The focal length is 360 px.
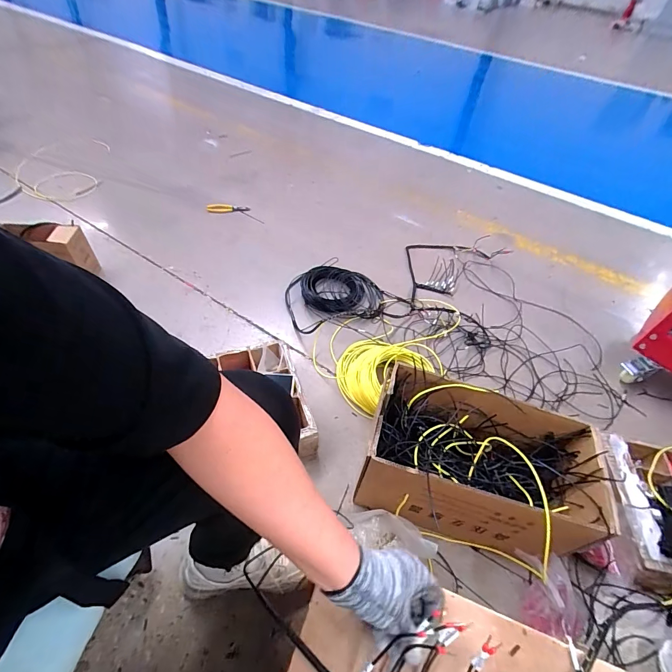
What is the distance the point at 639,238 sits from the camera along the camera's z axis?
5.586 ft

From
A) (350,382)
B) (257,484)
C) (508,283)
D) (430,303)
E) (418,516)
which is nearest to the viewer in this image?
(257,484)

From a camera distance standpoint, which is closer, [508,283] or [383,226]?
[508,283]

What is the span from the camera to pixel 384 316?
1.101 m

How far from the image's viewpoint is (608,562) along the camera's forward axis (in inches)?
26.92

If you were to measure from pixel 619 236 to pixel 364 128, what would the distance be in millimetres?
1478

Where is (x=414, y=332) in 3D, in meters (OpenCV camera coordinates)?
(0.238, -0.010, 1.078)

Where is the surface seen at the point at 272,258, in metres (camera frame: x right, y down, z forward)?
(-0.277, -0.340, 1.557)

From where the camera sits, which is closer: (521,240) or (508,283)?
(508,283)

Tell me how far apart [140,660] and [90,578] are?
1.047 feet

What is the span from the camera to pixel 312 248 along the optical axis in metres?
1.547

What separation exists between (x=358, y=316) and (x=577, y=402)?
2.146ft

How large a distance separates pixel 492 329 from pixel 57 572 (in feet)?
3.647

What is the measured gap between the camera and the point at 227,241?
1511 millimetres

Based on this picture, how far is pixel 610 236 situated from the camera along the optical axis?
174.2 cm

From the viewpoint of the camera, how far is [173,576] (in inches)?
25.44

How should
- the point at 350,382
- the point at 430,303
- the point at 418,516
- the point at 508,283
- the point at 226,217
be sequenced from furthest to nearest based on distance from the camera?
the point at 226,217
the point at 508,283
the point at 430,303
the point at 350,382
the point at 418,516

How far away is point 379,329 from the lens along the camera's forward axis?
1.088 metres

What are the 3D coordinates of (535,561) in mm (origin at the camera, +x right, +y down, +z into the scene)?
(362, 410, 646)

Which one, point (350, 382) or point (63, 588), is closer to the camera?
point (63, 588)

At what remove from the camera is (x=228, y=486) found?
1.012 ft

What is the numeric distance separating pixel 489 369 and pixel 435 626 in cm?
77.5

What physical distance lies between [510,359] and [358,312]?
475 mm
